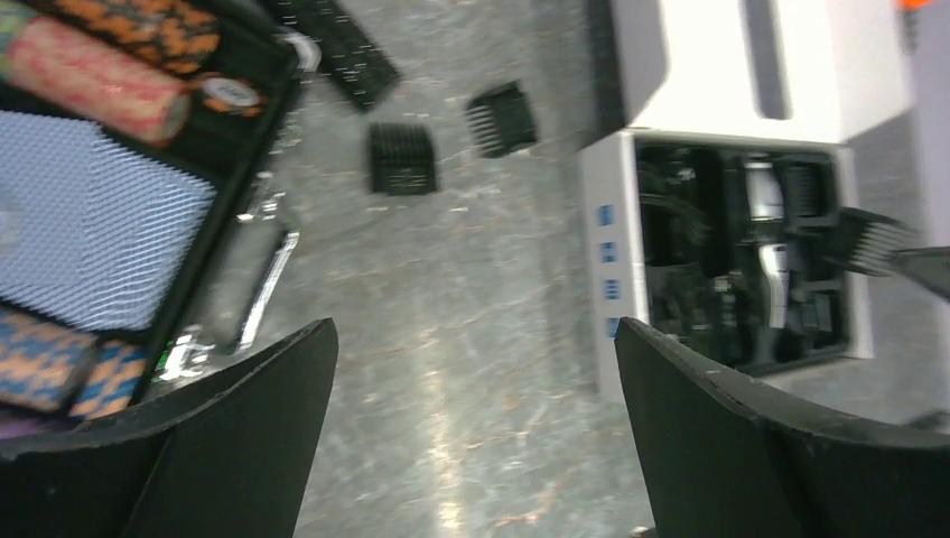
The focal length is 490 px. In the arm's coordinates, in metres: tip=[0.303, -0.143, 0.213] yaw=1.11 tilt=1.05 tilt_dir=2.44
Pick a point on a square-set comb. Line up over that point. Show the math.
Square-set comb: pixel (500, 117)
Where the gripper would land: (365, 330)
Error right in the image ≈ 0.095 m
Error up in the image ≈ 0.162 m
Image right, in the arm's axes = (cos(yaw), sin(yaw)) = (cos(1.11), sin(1.11)) = (0.445, 0.896)
Image up, in the arm's axes = (-sin(yaw), cos(yaw)) = (-0.896, 0.445)
Move = error right · image right + error up · image up = 0.095 · (0.445, 0.896) + 0.162 · (-0.896, 0.445) = (-0.103, 0.157) m
Goal = tip + move = (0.303, -0.143) + (-0.103, 0.157) = (0.200, 0.014) m
Length of the move = √((-0.103)² + 0.157²) = 0.188 m
Already lined up (within 0.02 m)? 0.188 ≥ 0.02, so no
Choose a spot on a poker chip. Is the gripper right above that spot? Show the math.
Poker chip: pixel (225, 94)
Where the gripper would land: (365, 330)
Error right in the image ≈ -0.090 m
Error up in the image ≈ 0.136 m
Image right, in the arm's axes = (cos(yaw), sin(yaw)) = (cos(1.11), sin(1.11)) = (0.445, 0.896)
Image up, in the arm's axes = (-sin(yaw), cos(yaw)) = (-0.896, 0.445)
Move = error right · image right + error up · image up = -0.090 · (0.445, 0.896) + 0.136 · (-0.896, 0.445) = (-0.162, -0.020) m
Goal = tip + move = (0.303, -0.143) + (-0.162, -0.020) = (0.141, -0.163) m
Length of the move = √((-0.162)² + (-0.020)²) = 0.163 m
Lined up (within 0.02 m)? 0.163 ≥ 0.02, so no
